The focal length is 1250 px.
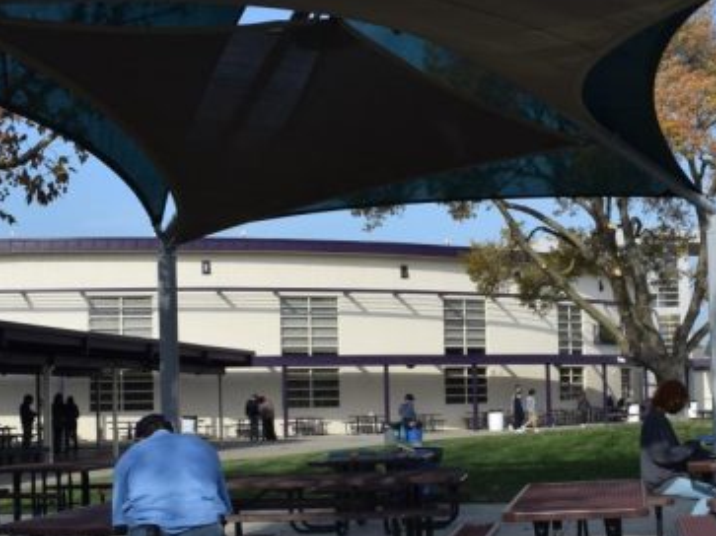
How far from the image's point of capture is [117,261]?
1843 inches

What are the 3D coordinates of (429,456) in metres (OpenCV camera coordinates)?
(0.79, 2.08, 13.79)

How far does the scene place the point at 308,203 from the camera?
538 inches

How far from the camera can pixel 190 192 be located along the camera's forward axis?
12689 millimetres

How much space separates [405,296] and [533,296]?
19.0m

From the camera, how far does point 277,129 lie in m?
11.2

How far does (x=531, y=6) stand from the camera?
24.2 ft

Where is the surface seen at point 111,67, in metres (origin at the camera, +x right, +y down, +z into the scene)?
(-1.84, -1.50, 9.58)

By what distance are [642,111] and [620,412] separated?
42.4 meters

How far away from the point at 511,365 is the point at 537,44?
144 ft

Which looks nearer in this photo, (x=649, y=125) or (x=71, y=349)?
(x=649, y=125)

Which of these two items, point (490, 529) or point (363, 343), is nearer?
point (490, 529)

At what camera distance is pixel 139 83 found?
9.97 metres

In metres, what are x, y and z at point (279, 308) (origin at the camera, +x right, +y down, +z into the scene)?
(-2.95, 1.54, 47.78)

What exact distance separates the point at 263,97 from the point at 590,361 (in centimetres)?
4352

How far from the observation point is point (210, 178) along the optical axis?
40.5 feet

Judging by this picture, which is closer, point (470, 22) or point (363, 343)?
point (470, 22)

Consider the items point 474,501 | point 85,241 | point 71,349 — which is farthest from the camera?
point 85,241

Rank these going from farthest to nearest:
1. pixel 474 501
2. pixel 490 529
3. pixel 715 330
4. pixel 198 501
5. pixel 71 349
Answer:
pixel 71 349 > pixel 474 501 > pixel 715 330 > pixel 490 529 > pixel 198 501

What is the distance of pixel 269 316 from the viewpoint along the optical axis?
4768 cm

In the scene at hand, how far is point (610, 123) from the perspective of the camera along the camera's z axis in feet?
35.1

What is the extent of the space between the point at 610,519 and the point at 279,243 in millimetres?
41645

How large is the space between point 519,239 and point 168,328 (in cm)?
1793
